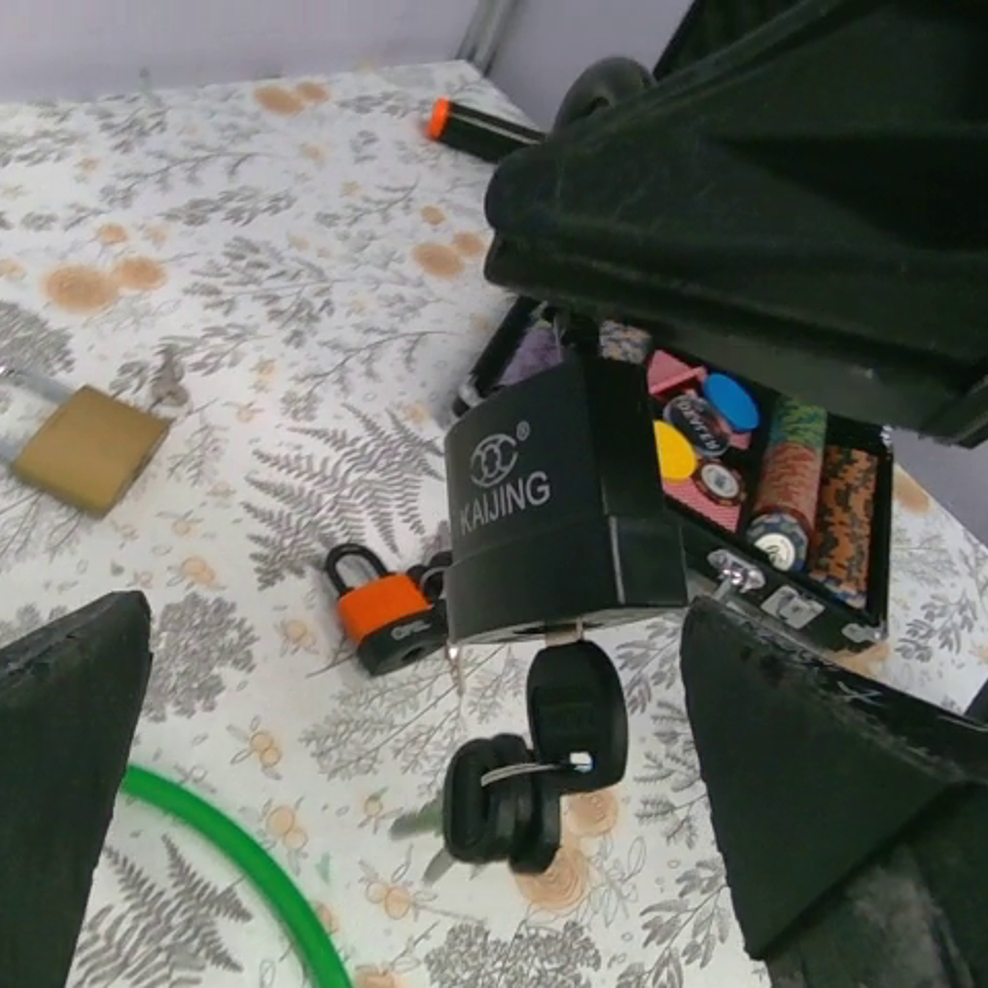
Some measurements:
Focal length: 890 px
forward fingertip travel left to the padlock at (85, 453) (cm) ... 22.1
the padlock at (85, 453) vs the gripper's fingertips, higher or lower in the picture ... higher
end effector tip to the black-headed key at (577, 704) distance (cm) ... 3.4
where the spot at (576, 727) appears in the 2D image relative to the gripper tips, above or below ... below
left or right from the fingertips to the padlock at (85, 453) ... left
